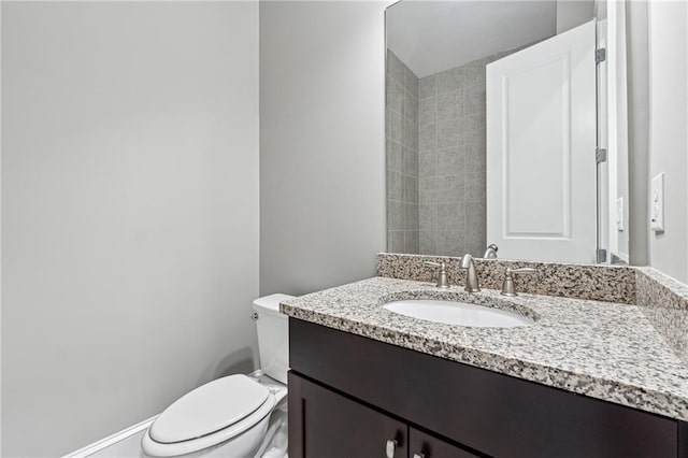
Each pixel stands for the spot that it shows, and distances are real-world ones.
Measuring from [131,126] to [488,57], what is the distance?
1.47 m

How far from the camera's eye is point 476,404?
57cm

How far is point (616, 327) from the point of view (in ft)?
2.22

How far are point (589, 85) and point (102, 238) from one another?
183cm

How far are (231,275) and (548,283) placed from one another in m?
1.49

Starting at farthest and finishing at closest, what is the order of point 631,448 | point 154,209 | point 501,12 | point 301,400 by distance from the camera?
1. point 154,209
2. point 501,12
3. point 301,400
4. point 631,448

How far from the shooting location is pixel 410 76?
131 centimetres

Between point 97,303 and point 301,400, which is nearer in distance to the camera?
point 301,400

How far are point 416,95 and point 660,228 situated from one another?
910mm

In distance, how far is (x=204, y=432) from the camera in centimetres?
100

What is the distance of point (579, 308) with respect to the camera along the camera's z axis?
2.76 ft

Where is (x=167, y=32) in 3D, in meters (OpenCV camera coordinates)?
(-0.82, -0.92, 1.46)

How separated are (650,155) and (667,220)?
0.24 metres

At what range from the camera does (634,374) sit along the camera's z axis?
0.45m

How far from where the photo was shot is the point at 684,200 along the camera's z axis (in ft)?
1.79

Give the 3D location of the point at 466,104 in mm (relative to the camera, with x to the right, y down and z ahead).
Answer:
(455, -463, 1170)

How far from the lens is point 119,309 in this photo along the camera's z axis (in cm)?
133

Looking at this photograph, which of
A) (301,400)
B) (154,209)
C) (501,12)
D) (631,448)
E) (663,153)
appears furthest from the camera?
(154,209)

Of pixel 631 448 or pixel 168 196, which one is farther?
pixel 168 196

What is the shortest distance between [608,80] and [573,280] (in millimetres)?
607

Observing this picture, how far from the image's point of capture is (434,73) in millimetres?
1245

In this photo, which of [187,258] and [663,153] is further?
[187,258]

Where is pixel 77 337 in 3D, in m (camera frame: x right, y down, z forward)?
(-1.04, 0.42, 1.23)
